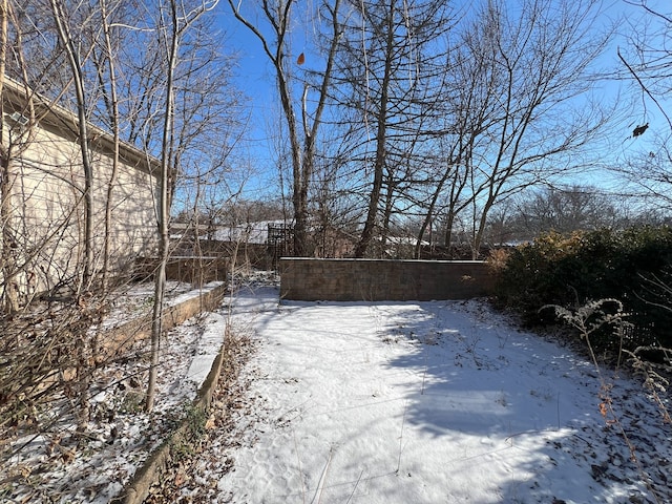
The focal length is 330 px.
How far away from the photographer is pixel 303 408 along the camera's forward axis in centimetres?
309

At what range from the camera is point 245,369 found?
12.8 ft

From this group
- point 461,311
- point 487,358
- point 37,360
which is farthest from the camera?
point 461,311

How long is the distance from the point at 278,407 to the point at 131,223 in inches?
294

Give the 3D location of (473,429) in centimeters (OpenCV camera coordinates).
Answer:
(119, 155, 285)

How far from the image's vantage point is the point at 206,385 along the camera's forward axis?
10.4 feet

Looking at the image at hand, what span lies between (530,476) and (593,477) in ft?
1.53

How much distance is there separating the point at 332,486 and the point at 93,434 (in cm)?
175

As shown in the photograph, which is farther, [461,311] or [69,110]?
[461,311]

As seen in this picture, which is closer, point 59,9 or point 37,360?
point 37,360

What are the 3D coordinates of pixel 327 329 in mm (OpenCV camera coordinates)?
(-152, 1314, 5574)

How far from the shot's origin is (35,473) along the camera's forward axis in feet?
6.58

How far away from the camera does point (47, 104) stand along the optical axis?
7.39 feet

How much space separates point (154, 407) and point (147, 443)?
0.52 m

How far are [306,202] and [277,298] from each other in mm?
3572

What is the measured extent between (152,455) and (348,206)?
9.13 meters

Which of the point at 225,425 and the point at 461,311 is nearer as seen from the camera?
the point at 225,425

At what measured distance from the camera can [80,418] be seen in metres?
2.30

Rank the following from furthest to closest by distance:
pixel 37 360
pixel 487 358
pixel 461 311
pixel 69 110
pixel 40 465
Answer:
pixel 461 311
pixel 487 358
pixel 69 110
pixel 40 465
pixel 37 360

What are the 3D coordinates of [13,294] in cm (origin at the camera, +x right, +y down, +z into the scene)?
(-211, 28, 213)

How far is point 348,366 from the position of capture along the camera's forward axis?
407cm

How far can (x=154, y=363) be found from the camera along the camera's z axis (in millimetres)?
2686

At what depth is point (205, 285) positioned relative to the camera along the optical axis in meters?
7.25
